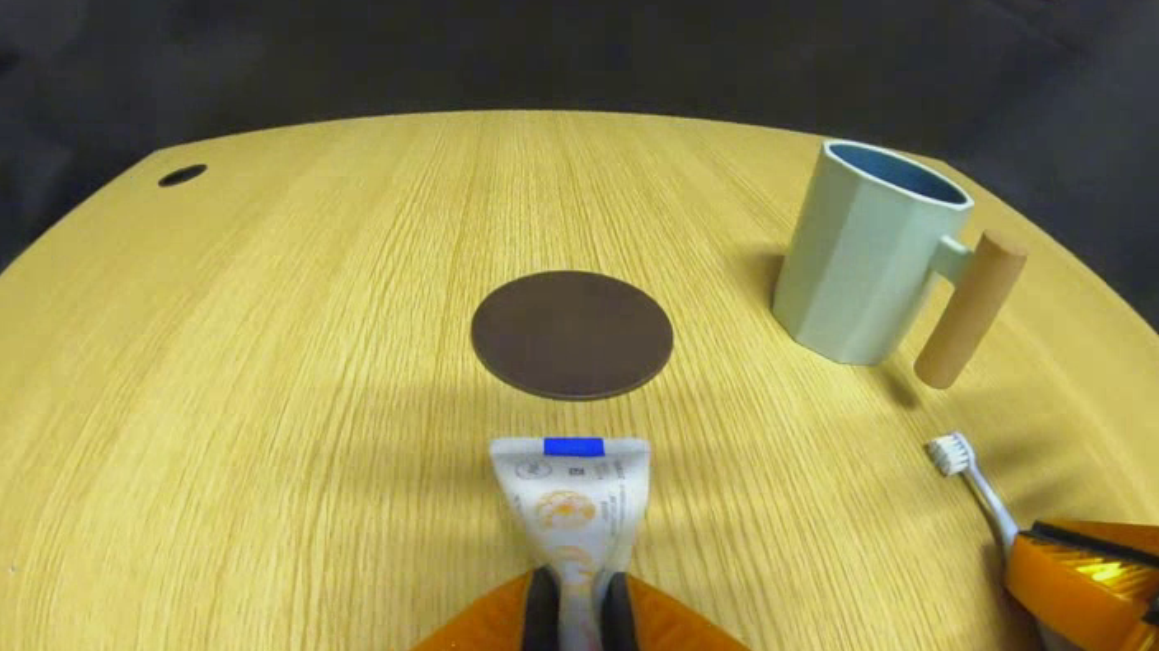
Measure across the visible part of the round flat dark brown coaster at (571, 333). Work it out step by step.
Real span ≈ 9.3 cm
Edges: (470, 336), (673, 336)
Span in pixels = 673 - 470 = 203 px
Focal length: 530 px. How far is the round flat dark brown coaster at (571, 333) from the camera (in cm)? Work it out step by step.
Depth = focal length · real span / span in pixels = 530 · 9.3 / 203 = 24.3 cm
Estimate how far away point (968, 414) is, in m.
0.21
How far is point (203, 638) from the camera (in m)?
0.12
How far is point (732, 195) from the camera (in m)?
0.38
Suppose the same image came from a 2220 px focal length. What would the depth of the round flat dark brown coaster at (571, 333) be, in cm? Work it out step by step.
Depth = focal length · real span / span in pixels = 2220 · 9.3 / 203 = 101.7 cm
